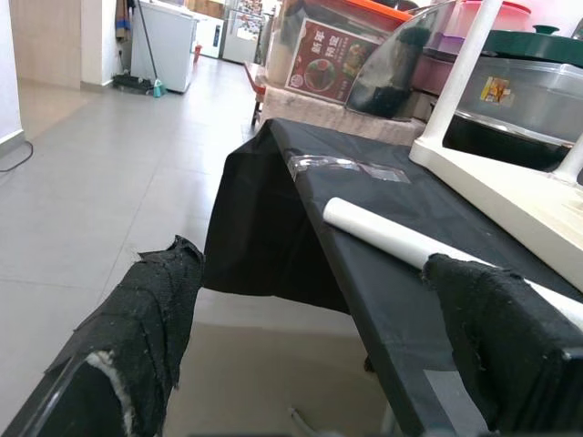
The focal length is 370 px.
which nearer the point at (334, 93) vs the point at (527, 112) = The point at (527, 112).
the point at (202, 258)/the point at (364, 111) farther from lens = The point at (364, 111).
estimated depth of the point at (316, 93) = 109.0cm.
the point at (202, 258) to the point at (316, 93) dist = 106.0cm.
the point at (286, 16) z distance from camera = 102.6cm.
d(the point at (527, 112), the point at (286, 16)) = 66.7cm.
the point at (423, 147) depth (from camera) = 68.7cm.
spatial distance the point at (423, 147) to the point at (364, 111) = 45.7cm.
